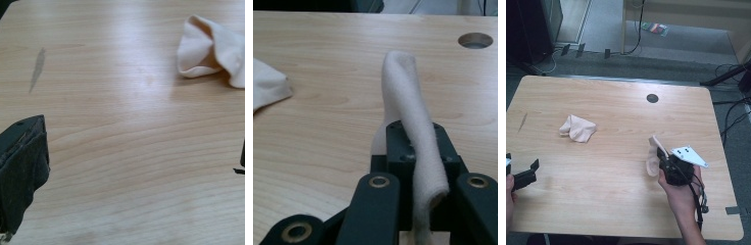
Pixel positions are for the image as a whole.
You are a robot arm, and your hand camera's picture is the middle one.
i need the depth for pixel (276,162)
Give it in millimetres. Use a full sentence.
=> The range from the camera to pixel (276,162) is 257 millimetres.
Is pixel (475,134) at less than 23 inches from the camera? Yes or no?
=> Yes.
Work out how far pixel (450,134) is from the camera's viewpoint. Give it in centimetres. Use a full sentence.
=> The camera is separated from pixel (450,134) by 24.6 centimetres.
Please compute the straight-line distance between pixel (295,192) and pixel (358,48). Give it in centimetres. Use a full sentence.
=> The direct distance between pixel (295,192) and pixel (358,48) works out to 25.0 centimetres.
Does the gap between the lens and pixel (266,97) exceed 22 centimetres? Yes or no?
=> Yes.
